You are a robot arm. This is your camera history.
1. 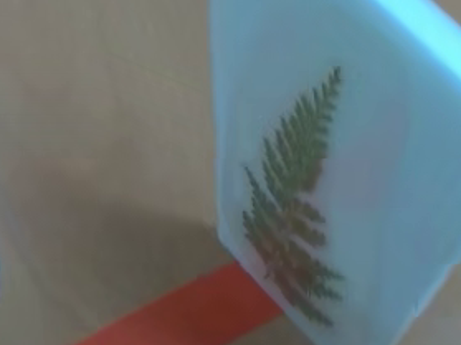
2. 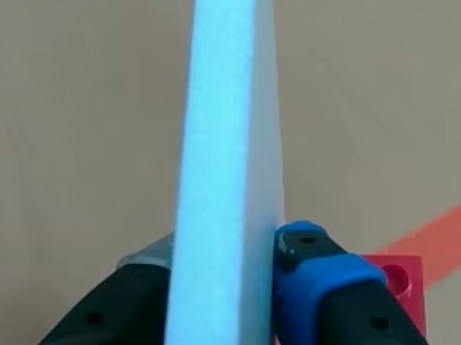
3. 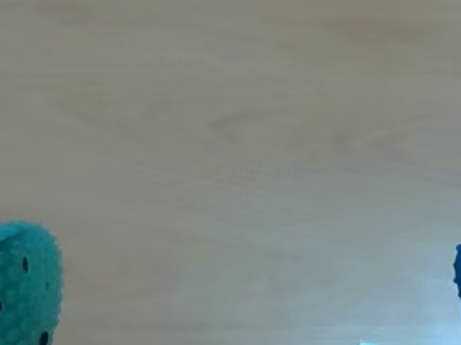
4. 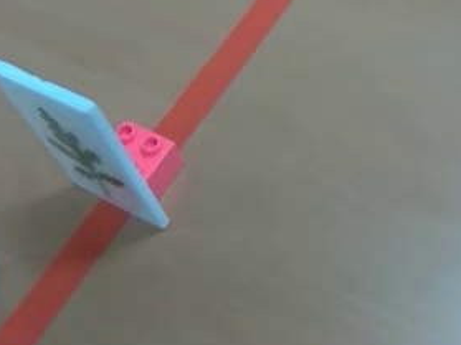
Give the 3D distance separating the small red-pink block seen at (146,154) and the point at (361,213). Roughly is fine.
4 inches
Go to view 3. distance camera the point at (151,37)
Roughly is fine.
17 inches
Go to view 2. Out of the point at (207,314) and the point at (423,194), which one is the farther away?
the point at (423,194)
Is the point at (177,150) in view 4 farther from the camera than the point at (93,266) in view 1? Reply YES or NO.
YES
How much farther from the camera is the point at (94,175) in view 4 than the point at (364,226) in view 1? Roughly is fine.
8 inches
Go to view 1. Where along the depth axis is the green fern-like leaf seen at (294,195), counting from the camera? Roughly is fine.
5 inches
